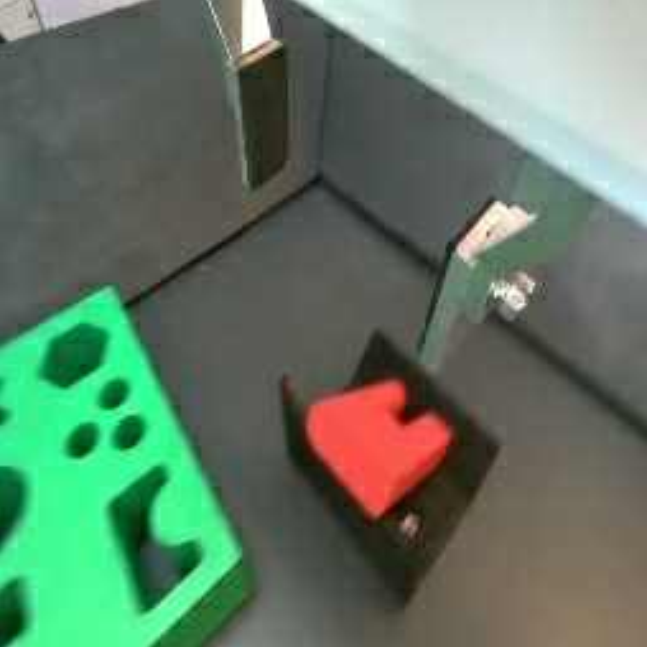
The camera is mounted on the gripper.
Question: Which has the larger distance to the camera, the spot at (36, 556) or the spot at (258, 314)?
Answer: spot at (258, 314)

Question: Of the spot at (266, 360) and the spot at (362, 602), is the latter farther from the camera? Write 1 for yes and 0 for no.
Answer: 0

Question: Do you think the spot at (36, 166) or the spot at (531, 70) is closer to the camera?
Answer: spot at (531, 70)

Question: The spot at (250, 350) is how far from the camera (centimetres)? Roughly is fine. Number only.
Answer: 38

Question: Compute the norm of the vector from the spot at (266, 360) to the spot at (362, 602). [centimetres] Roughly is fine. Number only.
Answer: 18

